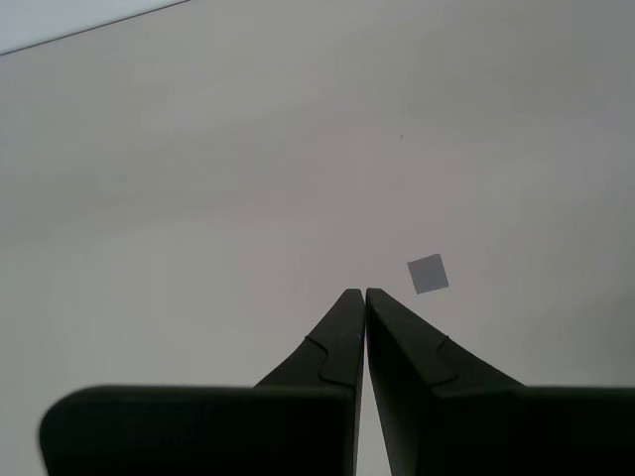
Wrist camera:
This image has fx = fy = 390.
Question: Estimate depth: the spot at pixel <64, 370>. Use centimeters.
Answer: 30.7 centimeters

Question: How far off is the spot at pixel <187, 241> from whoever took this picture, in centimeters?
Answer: 31.6 centimeters

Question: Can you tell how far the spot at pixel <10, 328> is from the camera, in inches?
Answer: 12.6 inches

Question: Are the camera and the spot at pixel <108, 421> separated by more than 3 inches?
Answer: No

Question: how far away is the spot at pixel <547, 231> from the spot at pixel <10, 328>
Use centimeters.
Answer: 43.2 centimeters

